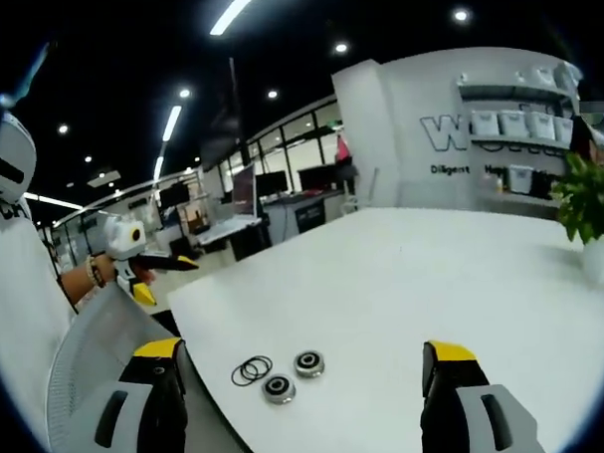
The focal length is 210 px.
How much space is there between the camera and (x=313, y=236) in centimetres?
87.1

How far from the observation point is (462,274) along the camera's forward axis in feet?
1.207

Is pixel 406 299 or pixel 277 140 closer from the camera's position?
pixel 406 299

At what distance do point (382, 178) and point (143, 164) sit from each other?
456.8cm

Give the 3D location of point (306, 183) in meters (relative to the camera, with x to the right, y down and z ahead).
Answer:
(0.077, -0.673, 3.267)

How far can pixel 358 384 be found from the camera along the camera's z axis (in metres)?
0.200

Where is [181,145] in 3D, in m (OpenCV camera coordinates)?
(-2.422, -1.664, 3.535)

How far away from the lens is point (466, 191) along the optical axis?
1913mm

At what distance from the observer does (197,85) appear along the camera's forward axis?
2.154 meters

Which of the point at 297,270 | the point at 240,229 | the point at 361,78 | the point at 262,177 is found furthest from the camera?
the point at 262,177

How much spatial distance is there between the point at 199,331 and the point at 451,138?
274.9 cm

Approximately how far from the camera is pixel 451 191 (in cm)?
98.5

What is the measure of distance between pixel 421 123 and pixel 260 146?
329.6 centimetres

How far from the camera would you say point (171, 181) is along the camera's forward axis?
4.152 m

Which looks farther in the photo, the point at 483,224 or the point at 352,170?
the point at 352,170

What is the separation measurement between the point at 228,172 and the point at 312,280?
4419 millimetres

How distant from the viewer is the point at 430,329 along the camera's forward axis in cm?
25.6

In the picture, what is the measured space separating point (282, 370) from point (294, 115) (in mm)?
4021

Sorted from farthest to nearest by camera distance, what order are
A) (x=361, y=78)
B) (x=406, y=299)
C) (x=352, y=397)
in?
(x=361, y=78) → (x=406, y=299) → (x=352, y=397)

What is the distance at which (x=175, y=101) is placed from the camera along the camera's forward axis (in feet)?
7.416

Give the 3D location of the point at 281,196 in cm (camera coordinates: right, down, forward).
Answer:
(-29.1, -41.7, 290.9)

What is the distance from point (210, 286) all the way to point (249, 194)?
0.444m

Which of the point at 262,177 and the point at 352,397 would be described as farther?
the point at 262,177
